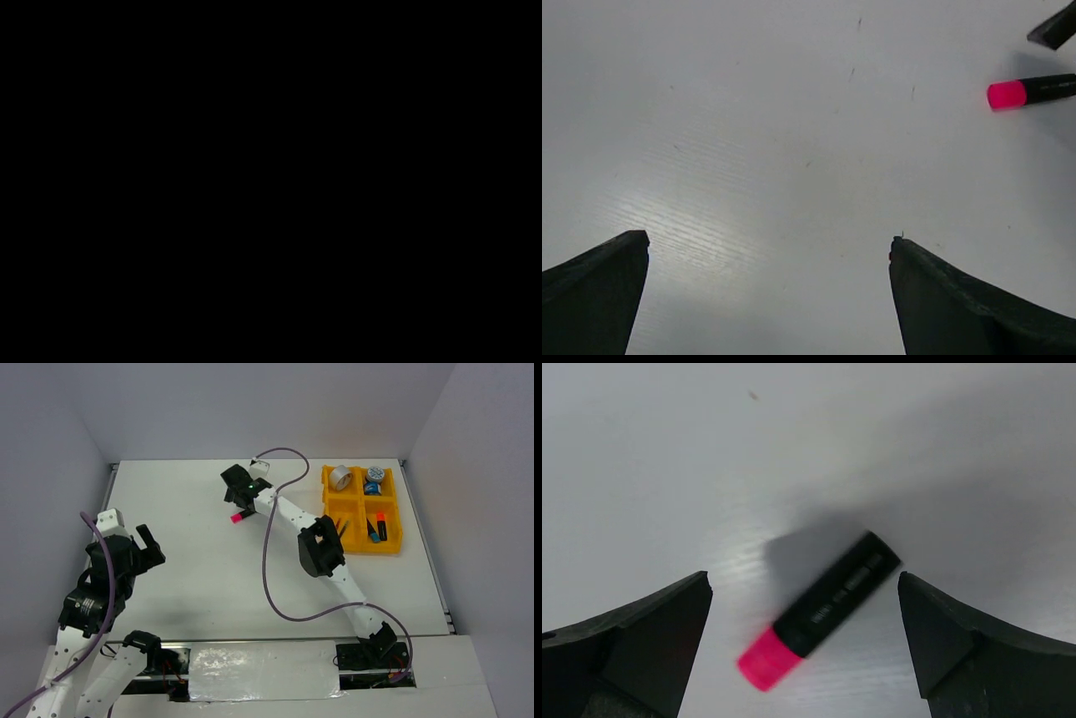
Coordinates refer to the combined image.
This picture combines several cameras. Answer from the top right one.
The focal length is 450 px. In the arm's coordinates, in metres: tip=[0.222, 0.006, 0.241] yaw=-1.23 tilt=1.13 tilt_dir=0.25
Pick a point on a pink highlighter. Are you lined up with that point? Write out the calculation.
Pink highlighter: pixel (1033, 91)
Spot straight below the gripper: (723, 278)
Error right in the image ~ 0.298 m
Error up in the image ~ 0.187 m
Image right, in the arm's axes = (cos(yaw), sin(yaw)) = (cos(-1.23), sin(-1.23)) = (0.334, -0.942)
Image up, in the arm's axes = (-sin(yaw), cos(yaw)) = (0.942, 0.334)
Move = error right * image right + error up * image up = 0.298 * (0.334, -0.942) + 0.187 * (0.942, 0.334) = (0.276, -0.218) m
Target = tip + move = (0.222, 0.006) + (0.276, -0.218) = (0.498, -0.212) m
Distance to move = sqrt(0.276**2 + (-0.218)**2) = 0.352 m
Lined up (within 0.02 m)? 0.352 >= 0.02, so no
